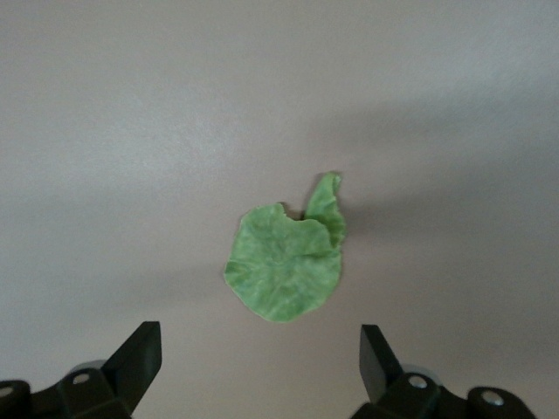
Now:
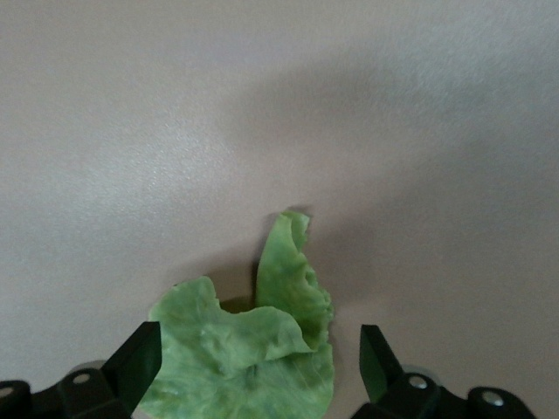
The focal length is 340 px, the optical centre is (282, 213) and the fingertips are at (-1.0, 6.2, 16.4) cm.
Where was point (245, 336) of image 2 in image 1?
[297, 235]
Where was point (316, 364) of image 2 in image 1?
[331, 263]
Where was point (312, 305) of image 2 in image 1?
[336, 224]
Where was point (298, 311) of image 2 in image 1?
[327, 227]
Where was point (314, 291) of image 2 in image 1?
[338, 216]
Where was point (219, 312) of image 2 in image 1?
[284, 220]
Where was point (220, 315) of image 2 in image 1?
[284, 223]
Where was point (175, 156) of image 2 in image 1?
[272, 137]
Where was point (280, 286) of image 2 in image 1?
[320, 211]
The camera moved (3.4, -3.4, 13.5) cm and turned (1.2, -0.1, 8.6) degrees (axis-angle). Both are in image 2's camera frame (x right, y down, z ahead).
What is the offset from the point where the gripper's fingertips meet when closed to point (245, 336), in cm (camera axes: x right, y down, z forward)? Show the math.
Match in image 1: (297, 235)
Lens distortion: small
Without the rotation = (297, 235) rotated by (-1.2, 0.1, -8.6) degrees = (301, 240)
Disparity in y = 240 − 336 = -96 px
Pixels from centre = 240 − 213 = 27 px
Depth = (focal length × move down − pixels from centre × move ahead) / disparity = (340 × (-3.4) − 27 × 13.5) / (-96) = (-1156 − 364.5) / (-96) = -1520.5 / (-96) = 15.8 cm
Right of the camera = (x − centre x) × depth / focal length = (245 − 282) × 15.8 / 340 = -1.7 cm
Down from the camera = (y − centre y) × depth / focal length = (336 − 213) × 15.8 / 340 = 5.7 cm
Offset = (right, down, depth) − fingertips = (-1.7, 5.7, 15.8) − (-1.0, 6.2, 16.4) = (-0.7, -0.5, -0.6) cm
Would closing now pinch that exact spot? yes
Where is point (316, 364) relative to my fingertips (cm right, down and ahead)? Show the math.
Match in image 1: (331, 263)
Lens distortion: small
Without the rotation = (331, 263) rotated by (-1.2, 0.1, -8.6) degrees = (339, 262)
Disparity in y = 262 − 364 = -102 px
Pixels from centre = 262 − 213 = 49 px
Depth = (focal length × move down − pixels from centre × move ahead) / disparity = (340 × (-3.4) − 49 × 13.5) / (-102) = (-1156 − 661.5) / (-102) = -1817.5 / (-102) = 17.8 cm
Right of the camera = (x − centre x) × depth / focal length = (316 − 282) × 17.8 / 340 = 1.8 cm
Down from the camera = (y − centre y) × depth / focal length = (364 − 213) × 17.8 / 340 = 7.9 cm
Offset = (right, down, depth) − fingertips = (1.8, 7.9, 17.8) − (-1.0, 6.2, 16.4) = (2.8, 1.7, 1.4) cm
Would closing now pinch that exact spot? no
